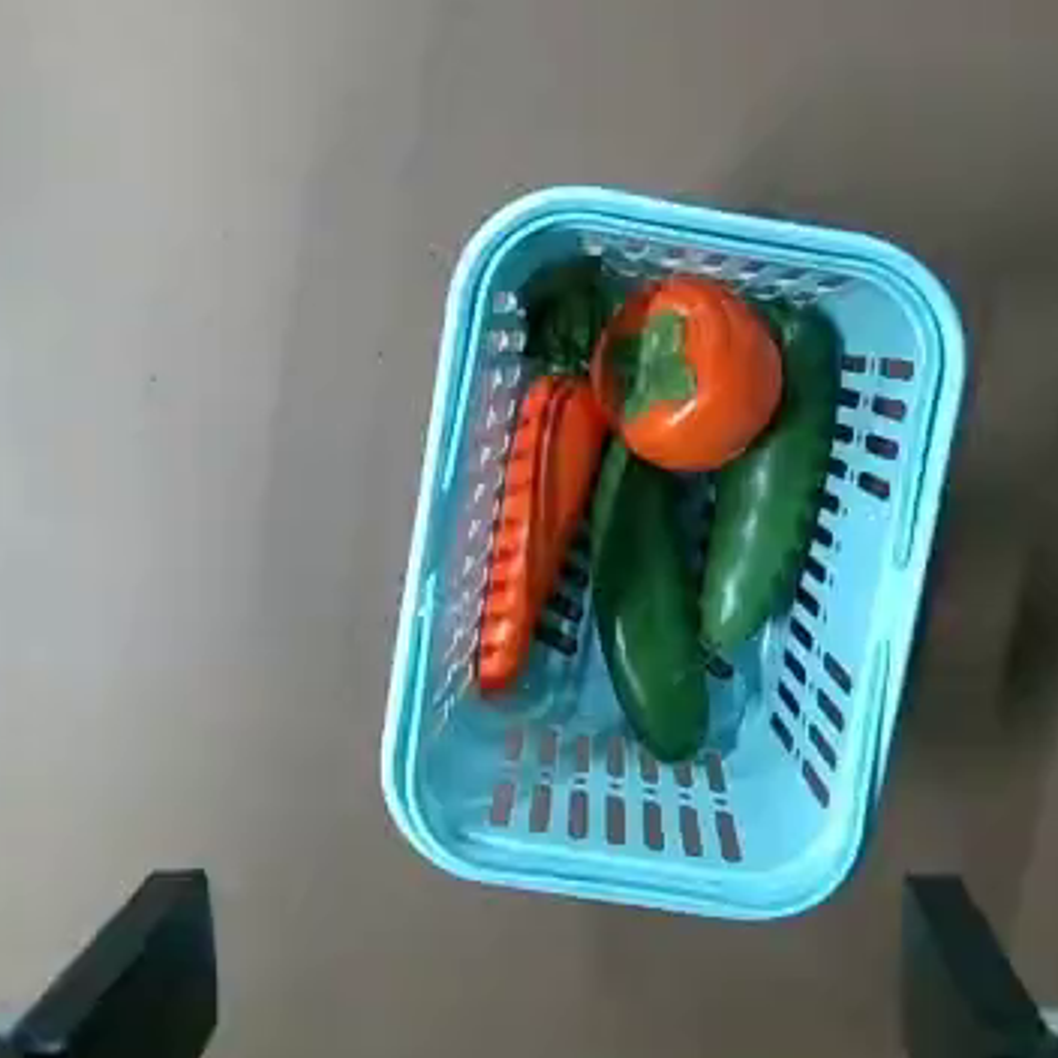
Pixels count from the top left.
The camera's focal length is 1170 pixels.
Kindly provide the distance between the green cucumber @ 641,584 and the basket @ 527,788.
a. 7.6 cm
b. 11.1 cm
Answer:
b.
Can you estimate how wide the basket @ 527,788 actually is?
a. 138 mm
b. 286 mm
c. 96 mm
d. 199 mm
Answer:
d.
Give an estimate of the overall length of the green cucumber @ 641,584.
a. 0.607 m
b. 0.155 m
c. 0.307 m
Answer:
b.
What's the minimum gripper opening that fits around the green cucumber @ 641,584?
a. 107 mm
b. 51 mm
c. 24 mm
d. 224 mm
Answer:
b.
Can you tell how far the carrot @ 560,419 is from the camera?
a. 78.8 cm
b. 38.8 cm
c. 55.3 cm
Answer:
c.
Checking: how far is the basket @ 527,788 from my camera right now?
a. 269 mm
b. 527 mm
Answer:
b.
